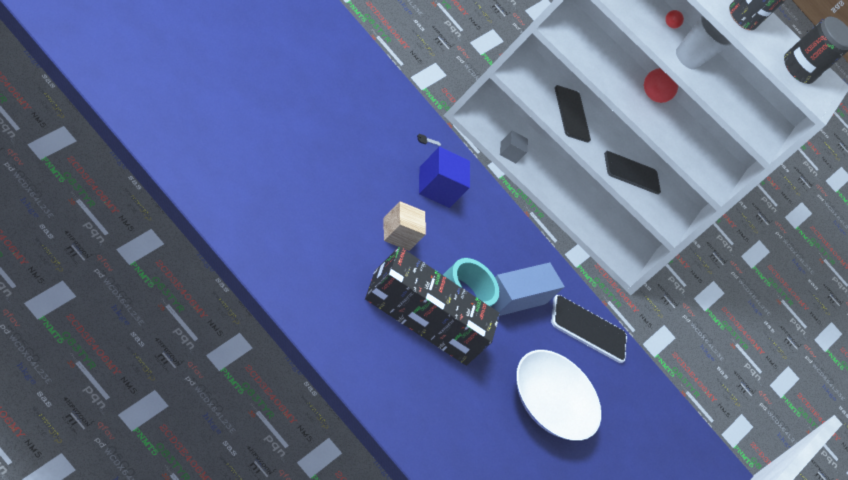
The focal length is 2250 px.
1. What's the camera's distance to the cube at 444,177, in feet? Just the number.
12.4
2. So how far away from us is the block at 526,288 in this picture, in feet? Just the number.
12.3
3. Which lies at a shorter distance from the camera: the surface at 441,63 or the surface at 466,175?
surface at 466,175
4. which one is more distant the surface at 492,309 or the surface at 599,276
surface at 599,276
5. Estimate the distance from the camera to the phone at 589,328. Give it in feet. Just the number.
12.7
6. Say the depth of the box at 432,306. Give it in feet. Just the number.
11.7
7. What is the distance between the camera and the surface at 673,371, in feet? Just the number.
16.3
